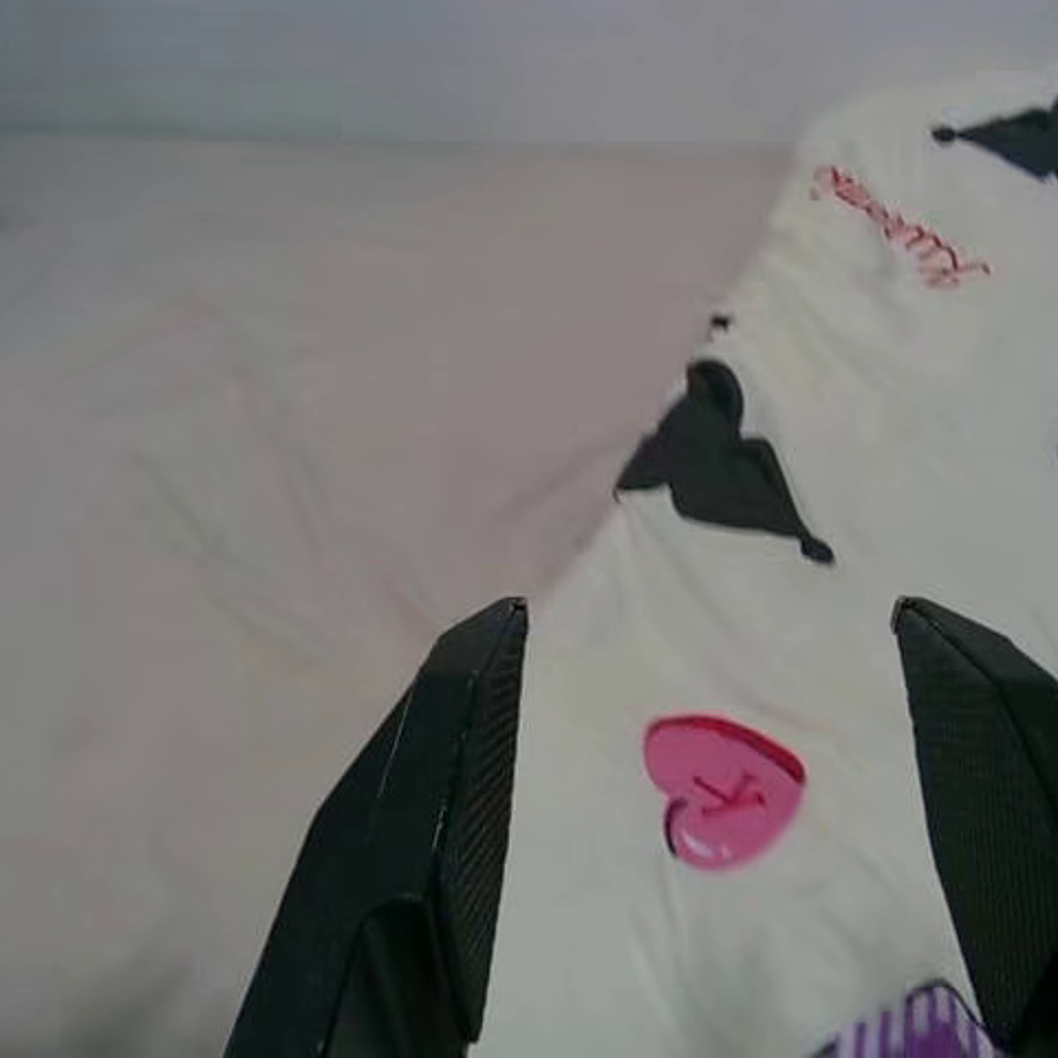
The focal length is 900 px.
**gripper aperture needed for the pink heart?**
5.5 cm

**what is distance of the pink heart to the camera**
35.7 cm

